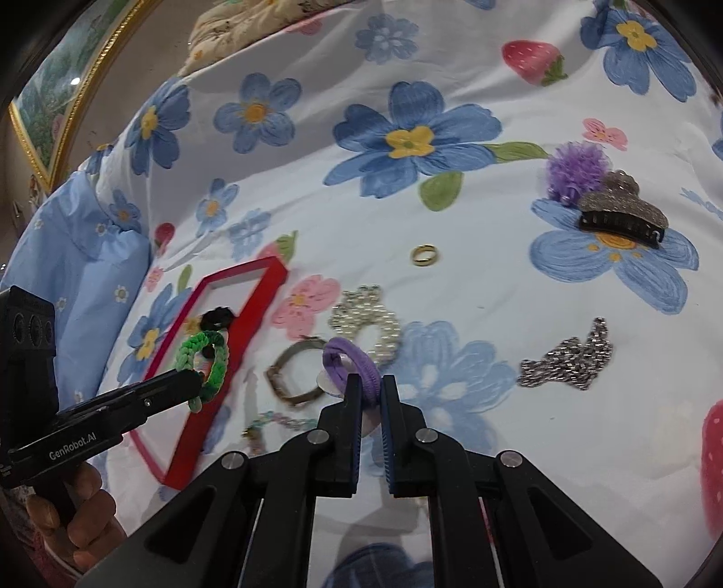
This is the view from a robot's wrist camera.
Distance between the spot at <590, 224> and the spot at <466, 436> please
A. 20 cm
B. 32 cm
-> A.
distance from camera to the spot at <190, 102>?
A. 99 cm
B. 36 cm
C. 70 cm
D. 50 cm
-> B.
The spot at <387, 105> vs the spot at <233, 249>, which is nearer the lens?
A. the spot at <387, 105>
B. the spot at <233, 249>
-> A.
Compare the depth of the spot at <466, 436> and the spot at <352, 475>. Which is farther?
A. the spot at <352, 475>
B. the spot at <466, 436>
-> B.
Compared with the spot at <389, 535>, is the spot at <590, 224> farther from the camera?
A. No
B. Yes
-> B.
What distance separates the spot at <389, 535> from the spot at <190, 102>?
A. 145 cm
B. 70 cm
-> B.
